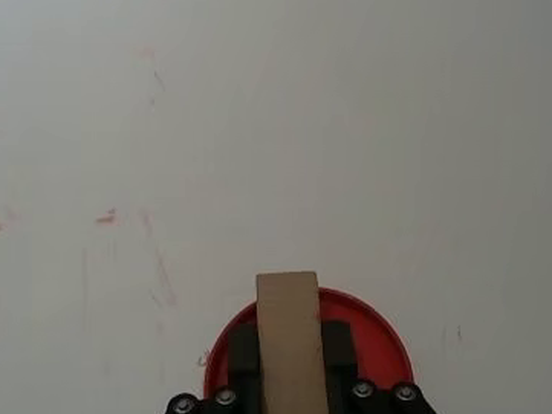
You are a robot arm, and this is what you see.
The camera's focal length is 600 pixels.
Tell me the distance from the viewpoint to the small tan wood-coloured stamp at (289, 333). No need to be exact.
17 cm
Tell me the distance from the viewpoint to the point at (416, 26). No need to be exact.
28 cm
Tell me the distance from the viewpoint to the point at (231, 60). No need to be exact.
28 cm
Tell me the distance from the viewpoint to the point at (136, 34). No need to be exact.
29 cm
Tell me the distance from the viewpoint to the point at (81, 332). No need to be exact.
21 cm
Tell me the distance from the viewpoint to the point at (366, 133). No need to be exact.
25 cm
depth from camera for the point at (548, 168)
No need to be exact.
24 cm
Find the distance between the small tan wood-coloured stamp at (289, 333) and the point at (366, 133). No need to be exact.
11 cm
